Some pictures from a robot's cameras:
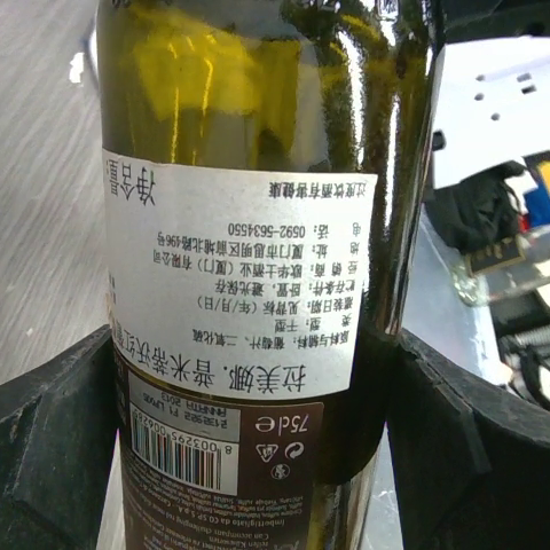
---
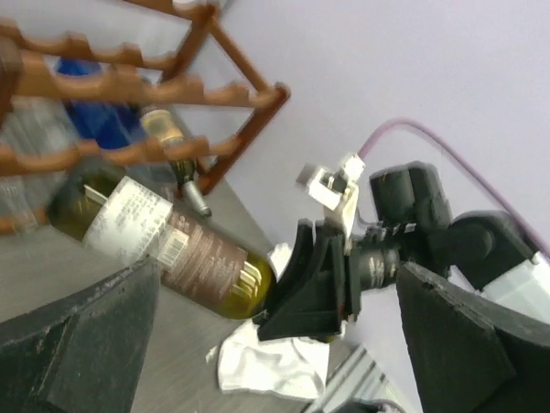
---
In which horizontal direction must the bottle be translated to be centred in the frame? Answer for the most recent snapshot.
Right
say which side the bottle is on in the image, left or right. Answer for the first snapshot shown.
Right
